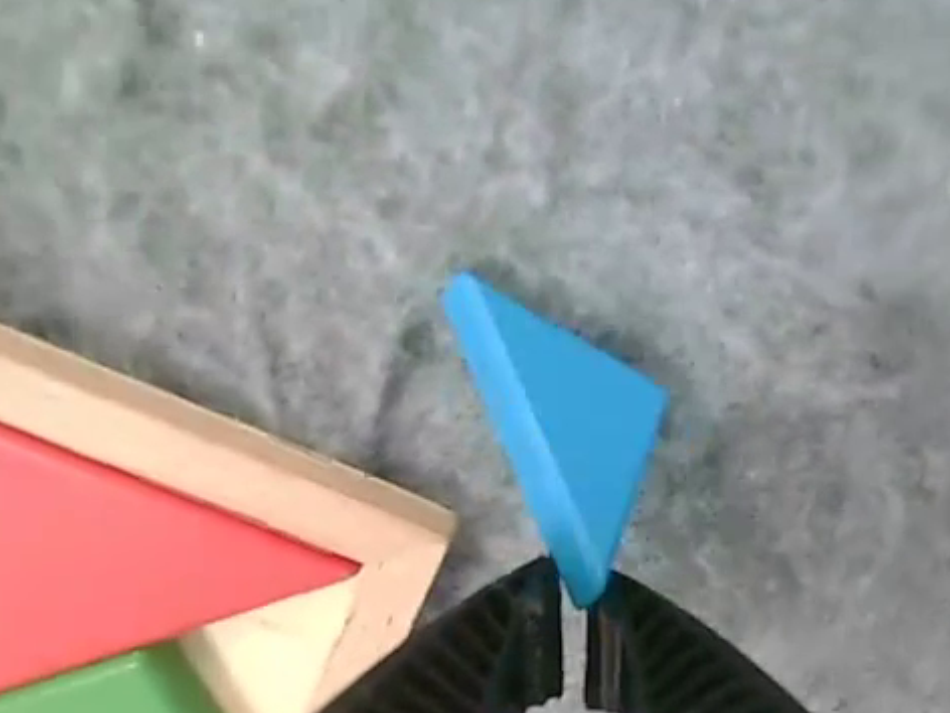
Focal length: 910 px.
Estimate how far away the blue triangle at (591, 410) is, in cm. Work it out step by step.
Real size ≈ 2.3 cm
Edge pixels: (503, 448), (653, 385)
Apparent size = sqrt((653 - 503)^2 + (448 - 385)^2) = 163 px
Distance = focal length * real size / apparent size = 910 * 2.3 / 163 = 12.8 cm
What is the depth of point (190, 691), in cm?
15.1
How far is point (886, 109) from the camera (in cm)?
12.6
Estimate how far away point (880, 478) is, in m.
0.145
